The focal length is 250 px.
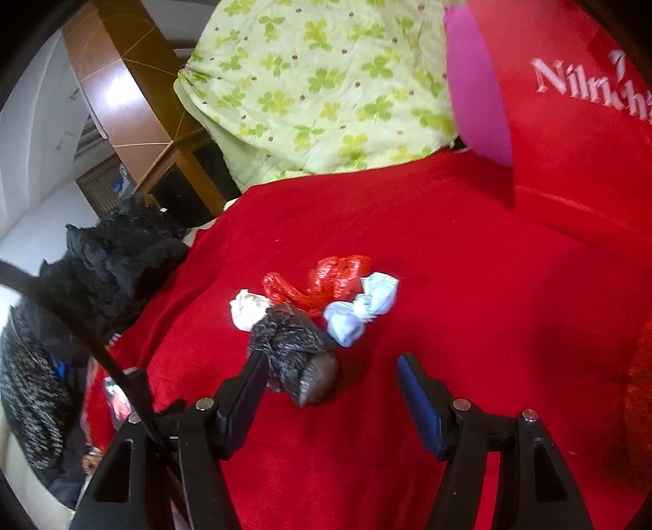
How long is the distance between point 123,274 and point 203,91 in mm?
800

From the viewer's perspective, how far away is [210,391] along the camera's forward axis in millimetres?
302

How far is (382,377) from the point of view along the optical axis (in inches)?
7.96

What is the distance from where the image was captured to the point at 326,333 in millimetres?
228

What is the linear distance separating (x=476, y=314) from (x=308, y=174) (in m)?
0.70

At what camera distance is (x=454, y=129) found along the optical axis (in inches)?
21.90

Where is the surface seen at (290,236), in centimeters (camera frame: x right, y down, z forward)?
(-7.9, -10.5, 51.6)

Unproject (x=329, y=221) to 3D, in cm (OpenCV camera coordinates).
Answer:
(0.2, -12.6, 47.1)

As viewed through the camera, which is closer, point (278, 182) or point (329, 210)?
point (329, 210)

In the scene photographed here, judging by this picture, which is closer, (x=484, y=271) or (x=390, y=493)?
(x=390, y=493)

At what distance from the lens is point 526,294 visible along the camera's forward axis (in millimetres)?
180

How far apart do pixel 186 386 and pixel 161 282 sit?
433 mm

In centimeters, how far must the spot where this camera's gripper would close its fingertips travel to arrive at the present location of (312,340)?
8.8

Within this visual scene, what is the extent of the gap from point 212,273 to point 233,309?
29.7cm

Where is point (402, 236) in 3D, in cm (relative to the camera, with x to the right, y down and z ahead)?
(10.1, -6.8, 32.7)

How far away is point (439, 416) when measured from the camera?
71mm

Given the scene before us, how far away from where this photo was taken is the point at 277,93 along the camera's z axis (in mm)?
695

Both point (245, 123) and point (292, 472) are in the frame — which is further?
point (245, 123)

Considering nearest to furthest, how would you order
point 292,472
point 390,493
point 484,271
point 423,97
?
point 390,493 → point 292,472 → point 484,271 → point 423,97

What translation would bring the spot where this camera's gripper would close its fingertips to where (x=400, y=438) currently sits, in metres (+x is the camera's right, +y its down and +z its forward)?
(0.053, 0.077, 0.028)

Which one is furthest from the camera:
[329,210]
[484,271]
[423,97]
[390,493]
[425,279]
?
[423,97]

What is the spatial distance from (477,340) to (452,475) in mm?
166

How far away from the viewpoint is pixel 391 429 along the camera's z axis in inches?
6.55

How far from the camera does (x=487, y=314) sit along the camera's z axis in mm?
192

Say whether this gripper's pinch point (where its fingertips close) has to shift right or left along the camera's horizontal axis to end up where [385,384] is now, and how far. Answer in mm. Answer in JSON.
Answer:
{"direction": "right", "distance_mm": 47}

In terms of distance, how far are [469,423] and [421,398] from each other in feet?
0.08

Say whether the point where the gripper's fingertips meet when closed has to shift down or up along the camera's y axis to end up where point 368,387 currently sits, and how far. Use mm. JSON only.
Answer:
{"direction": "down", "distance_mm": 49}
